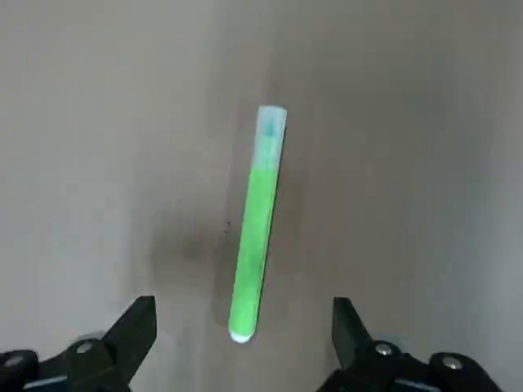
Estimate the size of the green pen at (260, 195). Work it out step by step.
Physical size ≈ 12.9 cm
Edges: (240, 342), (273, 106)
Size in pixels = √((273 − 240)² + (342 − 106)²) = 238 px
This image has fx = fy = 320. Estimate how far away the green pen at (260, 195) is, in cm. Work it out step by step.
Depth = focal length × physical size / size in pixels = 320 × 12.9 / 238 = 17.3 cm
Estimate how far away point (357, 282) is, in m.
0.182
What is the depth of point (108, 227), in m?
0.174
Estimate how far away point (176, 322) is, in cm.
18.1
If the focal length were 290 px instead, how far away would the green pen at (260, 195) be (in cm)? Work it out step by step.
Depth = focal length × physical size / size in pixels = 290 × 12.9 / 238 = 15.7 cm
